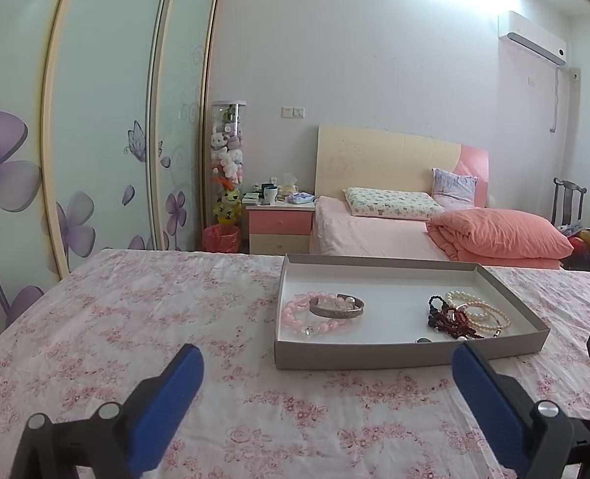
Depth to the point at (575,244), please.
roughly 59.8 inches

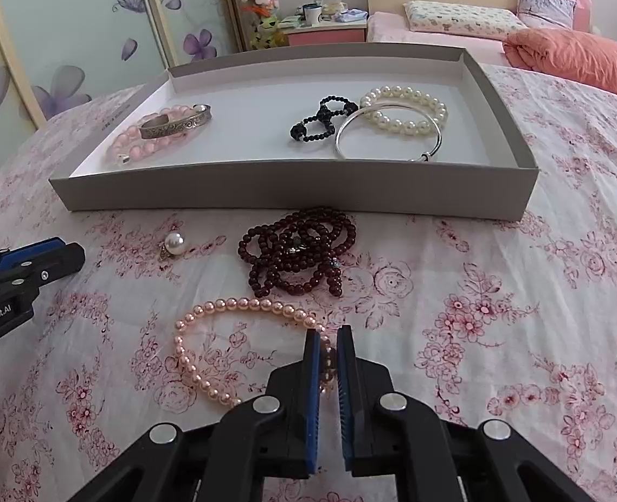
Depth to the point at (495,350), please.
roughly 4.5 inches

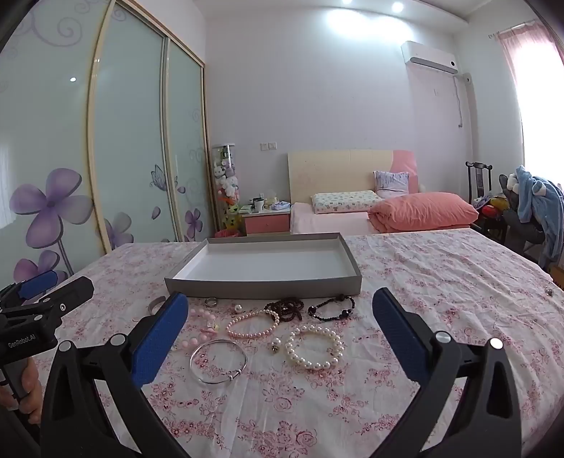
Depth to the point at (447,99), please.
roughly 75.7 inches

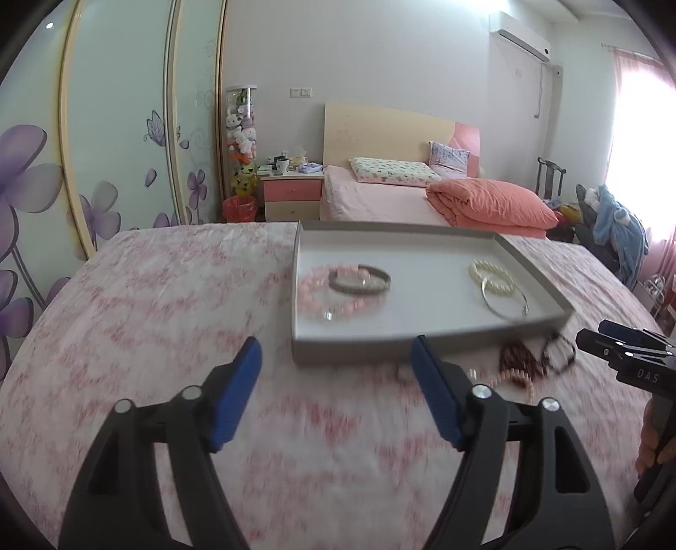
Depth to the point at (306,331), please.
roughly 8.8 inches

